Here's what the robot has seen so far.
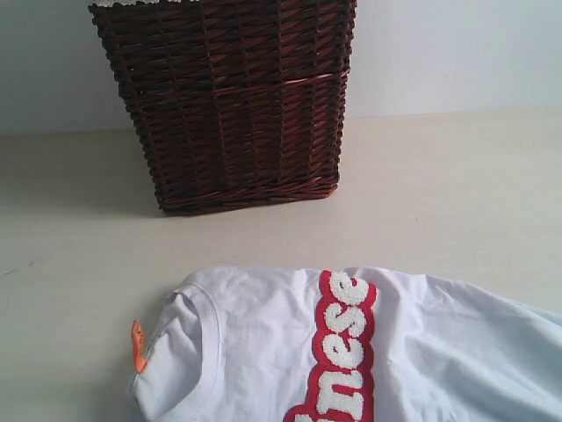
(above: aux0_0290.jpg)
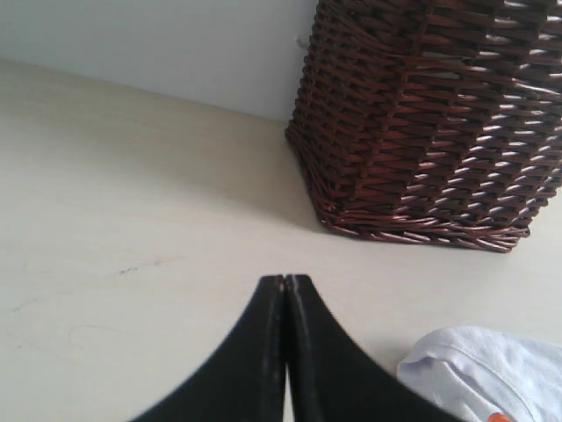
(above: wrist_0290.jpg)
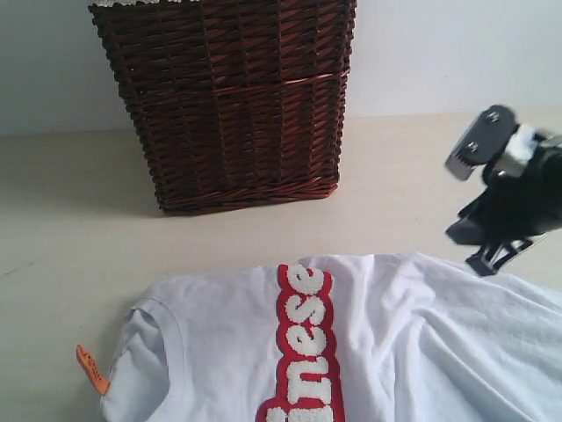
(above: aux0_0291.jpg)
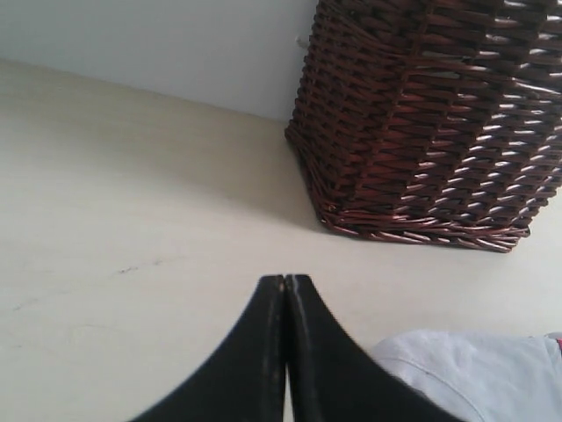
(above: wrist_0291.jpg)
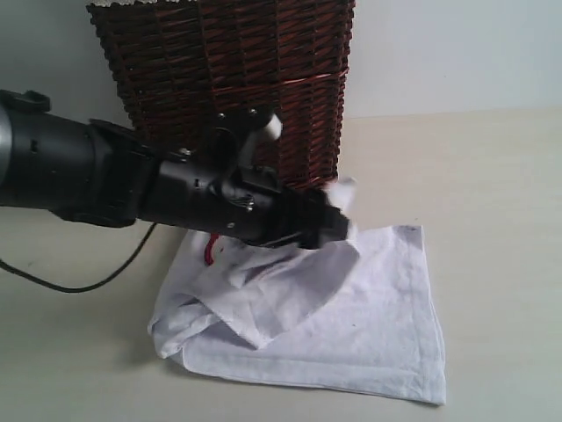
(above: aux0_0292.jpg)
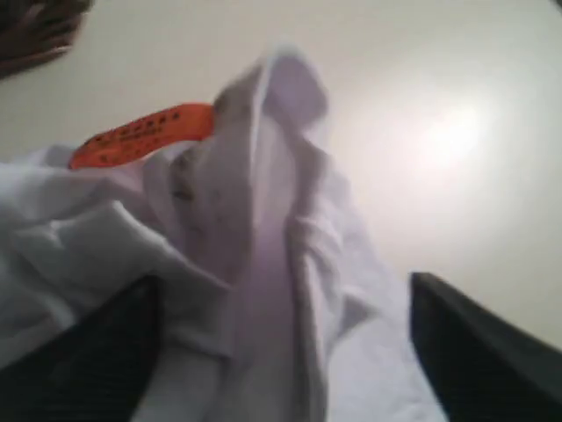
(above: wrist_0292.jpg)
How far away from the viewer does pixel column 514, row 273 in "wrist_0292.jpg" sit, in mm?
about 349mm
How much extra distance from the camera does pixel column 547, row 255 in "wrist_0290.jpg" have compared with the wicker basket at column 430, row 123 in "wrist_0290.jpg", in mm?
about 171mm
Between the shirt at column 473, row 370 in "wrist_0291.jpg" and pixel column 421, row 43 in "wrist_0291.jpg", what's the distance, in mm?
about 254mm
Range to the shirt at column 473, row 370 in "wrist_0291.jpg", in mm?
about 315mm
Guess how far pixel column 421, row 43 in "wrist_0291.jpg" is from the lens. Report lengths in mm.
about 356mm
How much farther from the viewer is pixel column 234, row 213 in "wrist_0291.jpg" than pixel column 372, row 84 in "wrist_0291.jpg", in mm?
about 76mm
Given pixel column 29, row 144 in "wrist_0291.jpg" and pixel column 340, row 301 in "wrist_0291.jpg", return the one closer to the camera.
pixel column 340, row 301 in "wrist_0291.jpg"
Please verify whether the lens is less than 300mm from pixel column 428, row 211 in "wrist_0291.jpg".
nope
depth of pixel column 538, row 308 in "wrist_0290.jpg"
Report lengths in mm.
about 463mm
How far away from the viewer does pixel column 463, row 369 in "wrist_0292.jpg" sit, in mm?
about 94mm
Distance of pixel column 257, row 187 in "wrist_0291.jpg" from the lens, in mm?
about 508mm
